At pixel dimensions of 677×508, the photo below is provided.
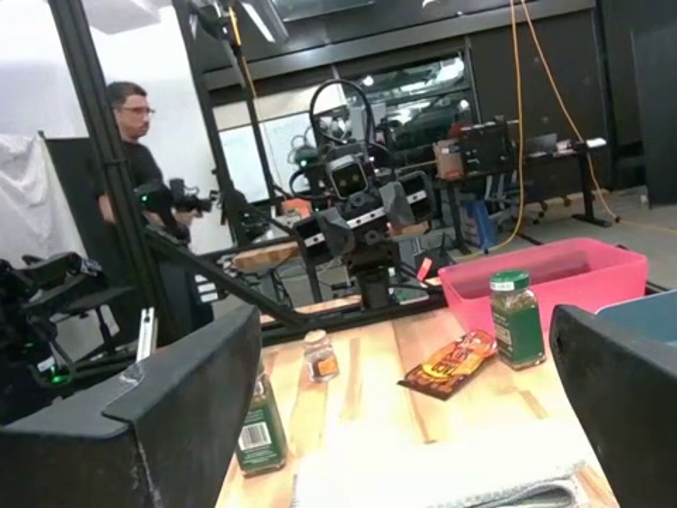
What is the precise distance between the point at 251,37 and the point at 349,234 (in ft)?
11.567

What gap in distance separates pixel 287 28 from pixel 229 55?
1604mm

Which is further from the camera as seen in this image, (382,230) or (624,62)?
(624,62)

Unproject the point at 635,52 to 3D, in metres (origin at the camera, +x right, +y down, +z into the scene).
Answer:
(2.261, -1.532, 3.299)

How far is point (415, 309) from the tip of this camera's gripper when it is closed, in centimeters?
67.1

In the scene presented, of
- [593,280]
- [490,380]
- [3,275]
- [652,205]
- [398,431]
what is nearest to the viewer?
[398,431]

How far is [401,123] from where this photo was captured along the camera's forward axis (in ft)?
11.954

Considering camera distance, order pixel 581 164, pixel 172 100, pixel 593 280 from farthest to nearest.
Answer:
pixel 581 164 > pixel 172 100 > pixel 593 280

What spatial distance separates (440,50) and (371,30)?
1.830 feet

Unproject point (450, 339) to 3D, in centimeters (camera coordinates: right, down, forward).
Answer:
(15.8, 11.9, 63.4)

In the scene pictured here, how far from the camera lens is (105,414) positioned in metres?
0.063

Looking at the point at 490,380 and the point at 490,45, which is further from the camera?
the point at 490,45

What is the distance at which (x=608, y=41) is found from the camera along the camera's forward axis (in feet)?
11.044

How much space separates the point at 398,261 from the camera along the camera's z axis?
75.8 centimetres

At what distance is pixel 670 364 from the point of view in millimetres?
71

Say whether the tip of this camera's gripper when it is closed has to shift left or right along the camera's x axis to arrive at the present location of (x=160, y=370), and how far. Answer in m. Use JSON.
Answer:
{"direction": "left", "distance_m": 0.047}

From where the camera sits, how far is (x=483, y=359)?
1.757 ft

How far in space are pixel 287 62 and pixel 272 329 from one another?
3246mm

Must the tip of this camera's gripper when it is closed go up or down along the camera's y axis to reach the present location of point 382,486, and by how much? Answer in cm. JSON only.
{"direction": "down", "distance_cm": 15.9}

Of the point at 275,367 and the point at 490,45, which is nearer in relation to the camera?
the point at 275,367

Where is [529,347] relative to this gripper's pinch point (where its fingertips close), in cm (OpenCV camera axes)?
(19.6, 8.7, 39.2)

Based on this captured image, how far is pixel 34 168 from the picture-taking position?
382.2 centimetres

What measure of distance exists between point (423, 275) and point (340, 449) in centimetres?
44.2

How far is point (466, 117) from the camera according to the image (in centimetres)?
358.4

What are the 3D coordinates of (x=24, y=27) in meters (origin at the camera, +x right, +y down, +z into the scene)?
(-2.267, -1.643, 3.477)

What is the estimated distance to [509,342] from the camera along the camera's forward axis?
505mm

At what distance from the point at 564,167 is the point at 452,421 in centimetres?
368.9
